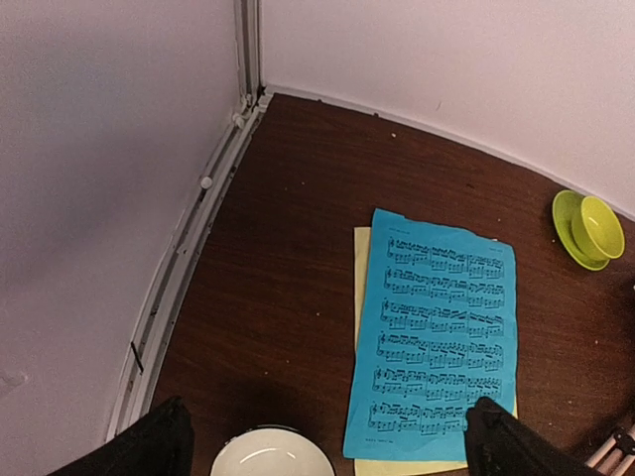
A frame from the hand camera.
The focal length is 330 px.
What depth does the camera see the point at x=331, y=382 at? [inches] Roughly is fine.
About 13 in.
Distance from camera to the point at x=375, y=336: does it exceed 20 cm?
Yes.
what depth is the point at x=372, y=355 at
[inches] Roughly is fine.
About 14 in.
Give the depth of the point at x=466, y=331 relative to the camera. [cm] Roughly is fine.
About 38 cm.
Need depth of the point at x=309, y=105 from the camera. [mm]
About 499 mm.
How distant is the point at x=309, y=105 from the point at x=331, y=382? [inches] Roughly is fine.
About 16 in.
